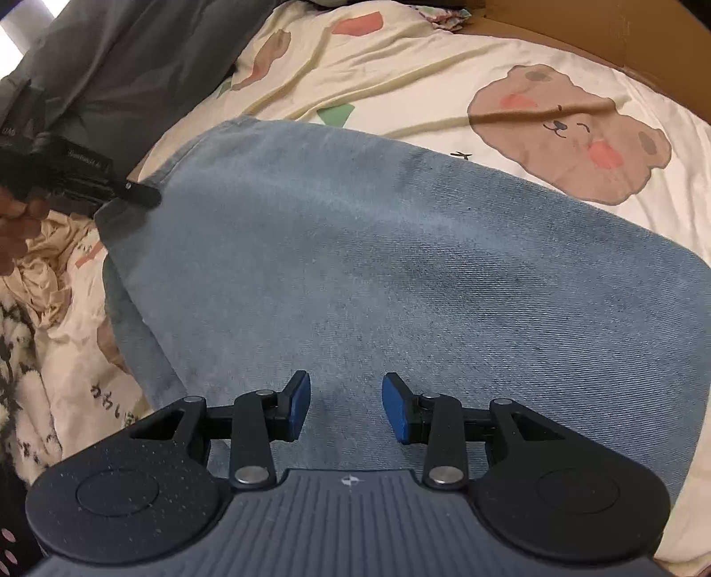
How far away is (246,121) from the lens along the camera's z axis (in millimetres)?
297

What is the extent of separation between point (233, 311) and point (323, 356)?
7.3cm

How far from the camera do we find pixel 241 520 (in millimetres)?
42

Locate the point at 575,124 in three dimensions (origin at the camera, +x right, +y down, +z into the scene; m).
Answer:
(0.219, -0.165, 0.224)

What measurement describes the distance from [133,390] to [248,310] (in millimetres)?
152

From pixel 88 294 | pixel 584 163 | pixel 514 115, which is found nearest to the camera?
pixel 584 163

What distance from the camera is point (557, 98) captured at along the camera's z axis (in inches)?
9.43

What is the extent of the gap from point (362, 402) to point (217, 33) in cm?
64.4

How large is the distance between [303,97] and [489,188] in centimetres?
29.9

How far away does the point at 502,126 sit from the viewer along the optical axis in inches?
9.78

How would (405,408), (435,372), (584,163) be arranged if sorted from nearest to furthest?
1. (405,408)
2. (435,372)
3. (584,163)

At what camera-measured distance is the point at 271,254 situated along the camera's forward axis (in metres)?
0.223

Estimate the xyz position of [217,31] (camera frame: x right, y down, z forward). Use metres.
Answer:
(-0.237, -0.486, 0.416)

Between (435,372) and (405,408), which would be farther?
(435,372)

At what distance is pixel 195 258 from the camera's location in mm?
238

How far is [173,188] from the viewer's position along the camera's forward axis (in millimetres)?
274

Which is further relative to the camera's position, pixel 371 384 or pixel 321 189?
pixel 321 189

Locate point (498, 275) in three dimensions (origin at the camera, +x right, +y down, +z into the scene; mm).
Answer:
(88, -12, 176)

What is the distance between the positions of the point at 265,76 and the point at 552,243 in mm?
482

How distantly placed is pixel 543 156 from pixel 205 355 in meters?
0.305

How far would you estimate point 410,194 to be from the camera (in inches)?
8.46

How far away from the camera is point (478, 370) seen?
159 mm

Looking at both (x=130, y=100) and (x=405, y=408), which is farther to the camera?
(x=130, y=100)
